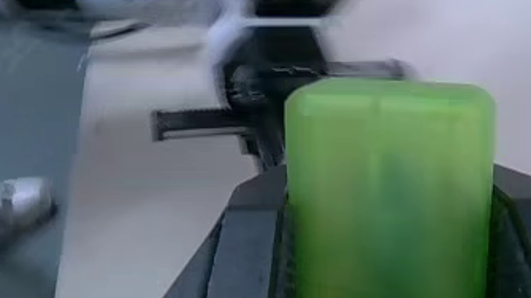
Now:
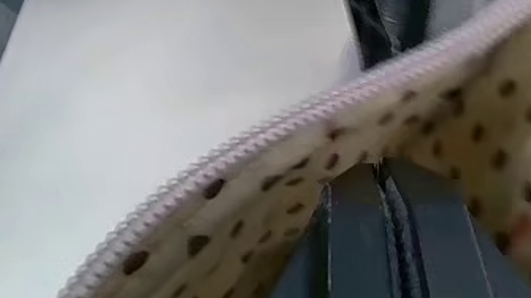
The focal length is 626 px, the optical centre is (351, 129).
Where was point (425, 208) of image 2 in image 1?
on the gripper
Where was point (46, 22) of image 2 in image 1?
[75, 264]
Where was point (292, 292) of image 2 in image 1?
on the gripper
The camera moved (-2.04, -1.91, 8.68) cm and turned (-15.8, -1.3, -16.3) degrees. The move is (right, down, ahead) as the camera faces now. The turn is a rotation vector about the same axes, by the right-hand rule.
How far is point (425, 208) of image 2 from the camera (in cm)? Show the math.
Match in image 1: it moves with the camera, so can't triangulate
Depth by eye ≈ 7.7 cm
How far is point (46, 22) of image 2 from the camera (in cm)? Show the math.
Match in image 1: (75, 264)
Lens distortion: small
Without the rotation = (75, 264) rotated by (15.8, 1.3, 16.3) degrees = (91, 12)
Shift in x = 91 − 46 = 45 px
Pixels from centre = 91 − 351 = -260 px
Depth = (focal length × move right − pixels from centre × move ahead) ÷ shift = (626 × (-2.04) − (-260) × 8.68) ÷ 45 = (-1277.04 − (-2256.8)) ÷ 45 = 979.76 ÷ 45 = 21.8 cm
